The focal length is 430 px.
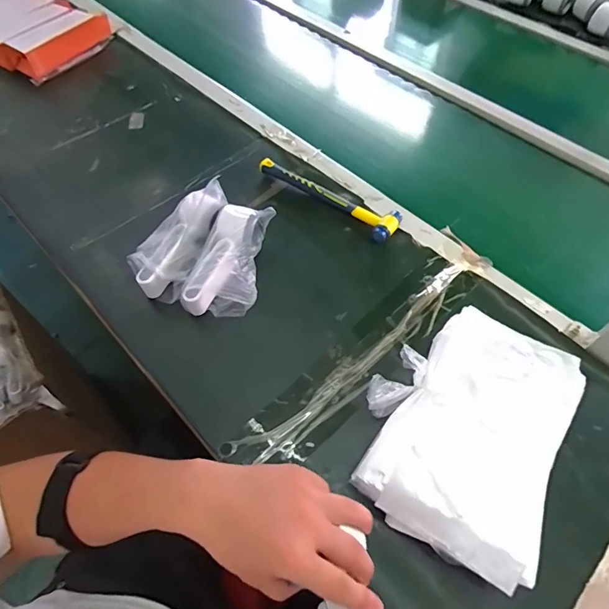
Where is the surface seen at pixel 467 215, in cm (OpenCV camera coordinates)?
(25.0, -13.7, 65.7)

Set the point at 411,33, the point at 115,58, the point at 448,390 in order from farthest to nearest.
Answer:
the point at 411,33 → the point at 115,58 → the point at 448,390

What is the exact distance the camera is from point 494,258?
63.9cm

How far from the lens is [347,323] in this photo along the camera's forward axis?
0.563 m

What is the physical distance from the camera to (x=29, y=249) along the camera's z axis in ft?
5.773

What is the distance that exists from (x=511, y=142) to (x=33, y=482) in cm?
82.4

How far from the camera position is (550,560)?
415mm

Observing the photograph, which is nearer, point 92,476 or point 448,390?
point 92,476

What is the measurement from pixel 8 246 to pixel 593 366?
6.551 ft

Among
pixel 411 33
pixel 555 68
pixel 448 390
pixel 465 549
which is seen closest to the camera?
pixel 465 549

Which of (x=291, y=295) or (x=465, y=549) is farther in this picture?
(x=291, y=295)

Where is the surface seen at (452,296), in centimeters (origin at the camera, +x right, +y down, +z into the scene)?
(19.5, -1.1, 56.4)

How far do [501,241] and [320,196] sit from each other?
0.283 metres

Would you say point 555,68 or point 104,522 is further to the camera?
point 555,68

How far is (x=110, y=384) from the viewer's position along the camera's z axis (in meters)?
1.378

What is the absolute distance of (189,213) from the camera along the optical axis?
58.5 cm

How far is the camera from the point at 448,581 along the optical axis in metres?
0.404

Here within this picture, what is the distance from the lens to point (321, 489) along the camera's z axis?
333 millimetres

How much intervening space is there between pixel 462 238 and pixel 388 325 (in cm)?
20.8

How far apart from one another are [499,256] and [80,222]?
2.310 feet

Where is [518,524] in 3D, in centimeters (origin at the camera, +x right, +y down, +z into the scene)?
(19.8, 20.3, 39.3)

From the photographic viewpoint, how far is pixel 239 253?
22.14 inches

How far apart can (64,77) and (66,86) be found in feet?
0.059
